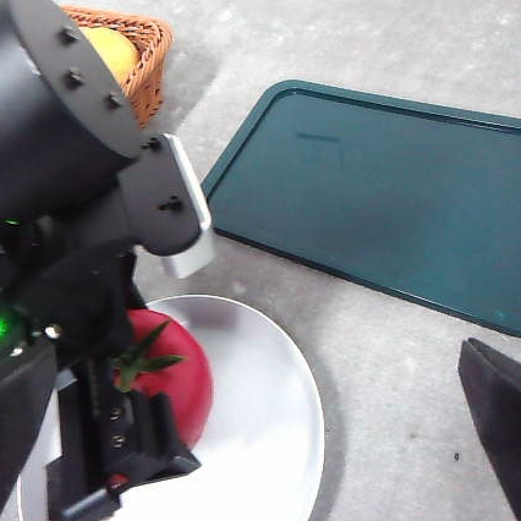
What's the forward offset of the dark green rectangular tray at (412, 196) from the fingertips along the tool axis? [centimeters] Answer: Around 26.6 cm.
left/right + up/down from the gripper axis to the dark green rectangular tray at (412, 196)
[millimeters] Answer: Right by 110 mm, down by 49 mm.
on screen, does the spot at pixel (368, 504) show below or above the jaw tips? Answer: Below.
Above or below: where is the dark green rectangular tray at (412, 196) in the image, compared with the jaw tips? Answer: Above.
